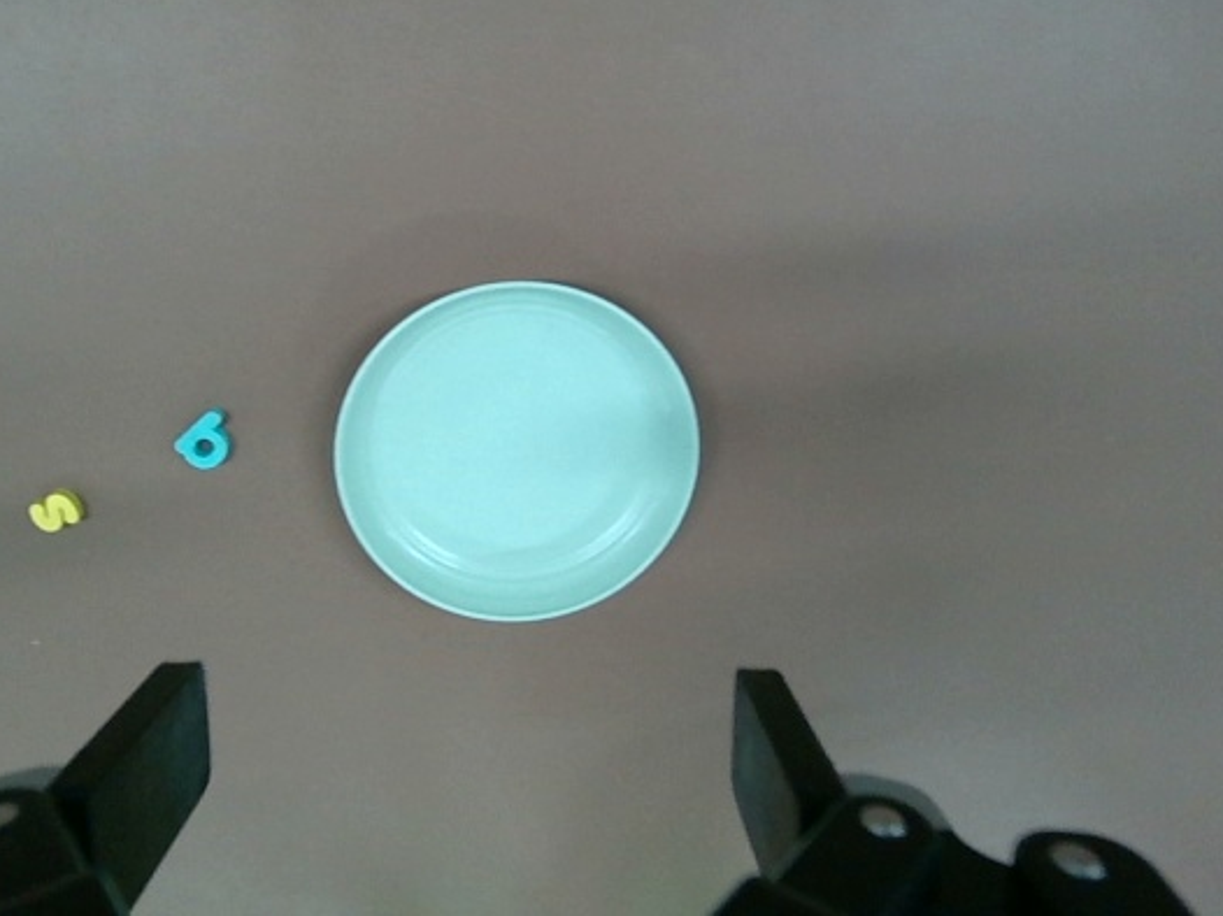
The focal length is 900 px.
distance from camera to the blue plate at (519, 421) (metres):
0.51
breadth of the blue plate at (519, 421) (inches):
8
